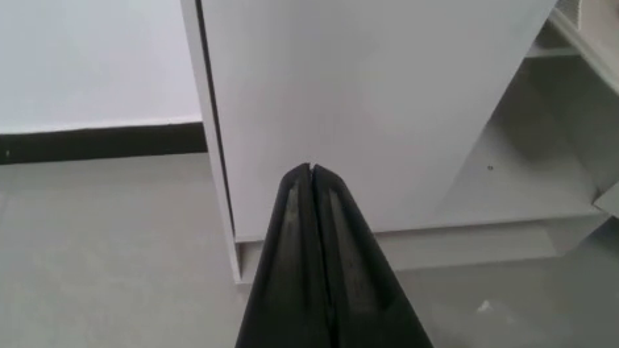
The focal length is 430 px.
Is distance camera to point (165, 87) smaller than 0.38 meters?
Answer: No.
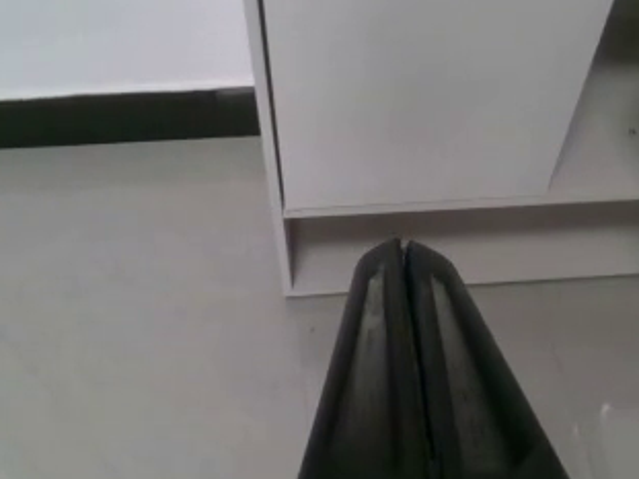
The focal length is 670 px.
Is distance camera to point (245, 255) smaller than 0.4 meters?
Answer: No.
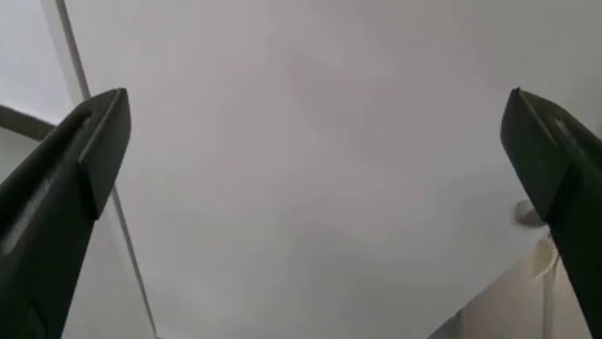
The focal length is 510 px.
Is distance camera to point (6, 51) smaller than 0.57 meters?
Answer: No.
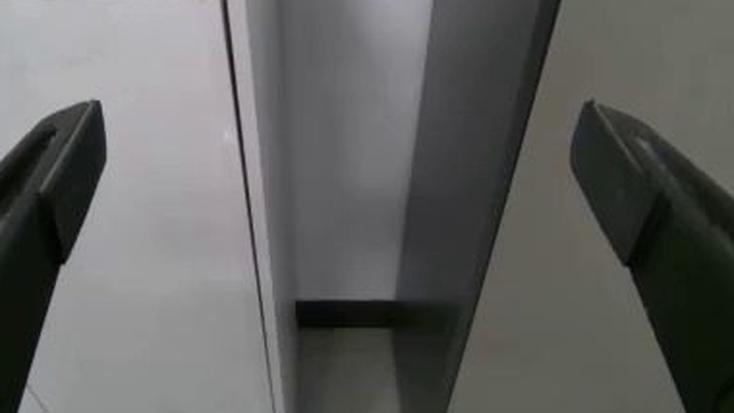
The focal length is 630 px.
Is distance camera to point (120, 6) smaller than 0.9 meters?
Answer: Yes.
